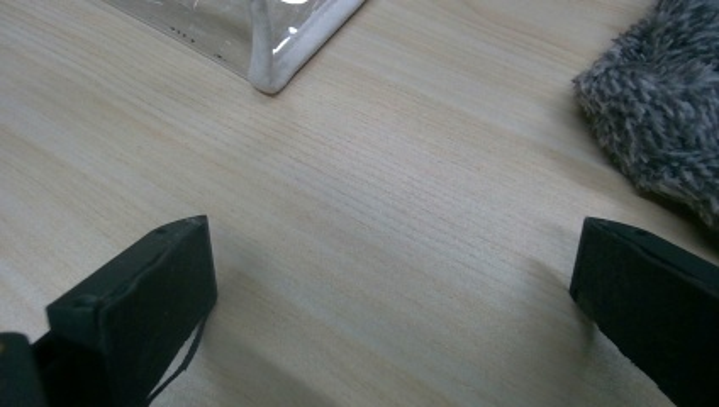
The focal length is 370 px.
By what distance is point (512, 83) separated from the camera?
13.0cm

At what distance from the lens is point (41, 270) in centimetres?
10.0

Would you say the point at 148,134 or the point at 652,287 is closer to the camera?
the point at 652,287

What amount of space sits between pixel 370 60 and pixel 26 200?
0.392 feet

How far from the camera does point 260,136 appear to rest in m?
0.12

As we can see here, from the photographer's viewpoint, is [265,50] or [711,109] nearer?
[711,109]

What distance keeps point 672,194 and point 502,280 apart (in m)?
0.05

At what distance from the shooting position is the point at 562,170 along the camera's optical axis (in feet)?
0.37

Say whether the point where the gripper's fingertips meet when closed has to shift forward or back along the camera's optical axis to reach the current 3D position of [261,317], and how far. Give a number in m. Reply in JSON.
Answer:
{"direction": "back", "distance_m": 0.018}

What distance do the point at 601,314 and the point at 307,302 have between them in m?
0.07

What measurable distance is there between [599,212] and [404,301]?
0.209 feet

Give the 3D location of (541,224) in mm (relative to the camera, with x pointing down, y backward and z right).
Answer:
(6, -106, 53)

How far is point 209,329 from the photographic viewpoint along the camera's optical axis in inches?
3.67

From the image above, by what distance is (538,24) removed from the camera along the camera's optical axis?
145mm

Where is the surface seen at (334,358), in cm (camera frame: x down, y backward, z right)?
(3.8, -9.0, -0.6)

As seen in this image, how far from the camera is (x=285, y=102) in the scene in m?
0.13

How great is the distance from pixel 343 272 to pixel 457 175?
0.150 ft

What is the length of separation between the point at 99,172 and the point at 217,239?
4.7 cm

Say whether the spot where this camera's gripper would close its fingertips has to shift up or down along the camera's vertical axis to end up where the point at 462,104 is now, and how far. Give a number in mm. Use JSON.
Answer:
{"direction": "up", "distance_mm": 40}

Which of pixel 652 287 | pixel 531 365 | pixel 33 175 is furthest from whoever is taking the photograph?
pixel 33 175

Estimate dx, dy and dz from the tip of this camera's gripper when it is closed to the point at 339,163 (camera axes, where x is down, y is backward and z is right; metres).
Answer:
(-0.019, -0.003, -0.015)

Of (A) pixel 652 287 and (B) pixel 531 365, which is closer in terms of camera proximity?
(A) pixel 652 287

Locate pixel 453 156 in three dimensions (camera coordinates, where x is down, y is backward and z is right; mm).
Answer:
(-15, -116, 30)

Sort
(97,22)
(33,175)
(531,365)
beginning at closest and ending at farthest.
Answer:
(531,365)
(33,175)
(97,22)

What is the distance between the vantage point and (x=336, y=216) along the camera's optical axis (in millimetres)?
107

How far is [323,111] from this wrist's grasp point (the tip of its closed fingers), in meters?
0.04

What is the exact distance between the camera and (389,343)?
91mm
